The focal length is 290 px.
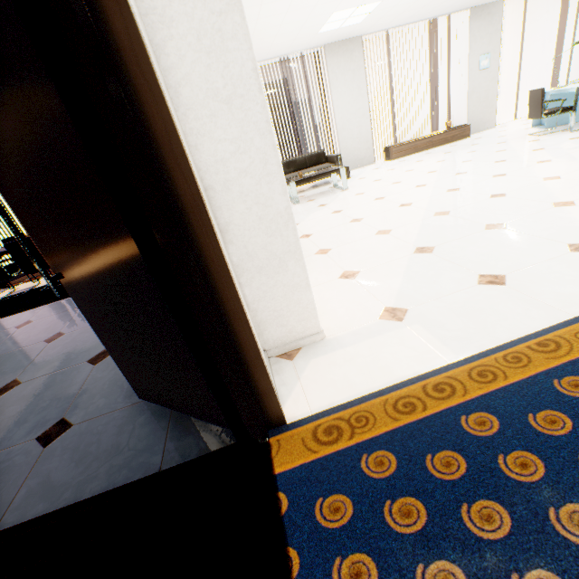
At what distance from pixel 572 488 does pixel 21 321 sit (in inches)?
206

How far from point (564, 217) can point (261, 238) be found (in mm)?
2809

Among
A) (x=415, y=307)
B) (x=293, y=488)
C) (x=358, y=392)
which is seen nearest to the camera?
(x=293, y=488)

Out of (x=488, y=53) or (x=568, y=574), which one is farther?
(x=488, y=53)

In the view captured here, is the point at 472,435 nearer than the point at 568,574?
No

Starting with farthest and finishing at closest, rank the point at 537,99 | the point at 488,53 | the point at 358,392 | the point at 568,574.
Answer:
the point at 488,53
the point at 537,99
the point at 358,392
the point at 568,574

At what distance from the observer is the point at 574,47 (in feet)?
28.9

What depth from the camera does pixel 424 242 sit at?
2.83m

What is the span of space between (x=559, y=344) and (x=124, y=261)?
1996mm

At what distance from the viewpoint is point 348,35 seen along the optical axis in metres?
6.91

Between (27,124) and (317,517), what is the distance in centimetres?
164

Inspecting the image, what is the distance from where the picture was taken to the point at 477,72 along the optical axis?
8117 mm

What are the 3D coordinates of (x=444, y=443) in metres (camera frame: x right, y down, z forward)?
(0.61, 0.60, 1.13)

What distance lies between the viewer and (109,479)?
1.38 meters

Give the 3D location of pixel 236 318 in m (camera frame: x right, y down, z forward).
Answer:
(-0.20, 0.11, 1.11)

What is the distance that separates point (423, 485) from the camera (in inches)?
40.4

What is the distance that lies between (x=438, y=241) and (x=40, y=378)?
3.69 meters

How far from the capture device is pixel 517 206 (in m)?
3.05

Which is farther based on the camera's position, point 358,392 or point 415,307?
point 415,307

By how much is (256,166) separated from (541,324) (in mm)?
1716

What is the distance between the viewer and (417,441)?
46.0 inches

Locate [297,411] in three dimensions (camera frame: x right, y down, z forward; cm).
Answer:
(4, 61, 145)

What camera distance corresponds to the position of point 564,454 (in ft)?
3.30
